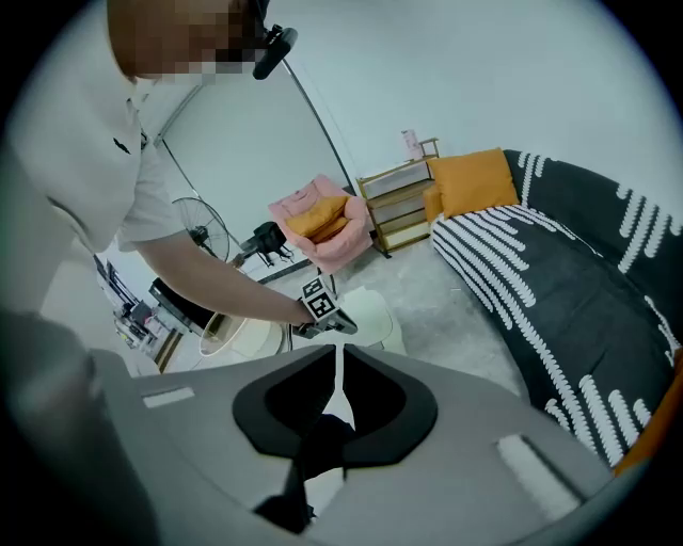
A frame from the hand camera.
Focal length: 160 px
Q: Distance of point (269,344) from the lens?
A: around 106 cm
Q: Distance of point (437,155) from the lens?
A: around 99 cm
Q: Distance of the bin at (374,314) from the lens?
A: around 59 cm
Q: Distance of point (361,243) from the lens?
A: around 124 cm
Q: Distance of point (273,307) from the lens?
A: around 34 cm
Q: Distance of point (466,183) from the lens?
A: around 71 cm
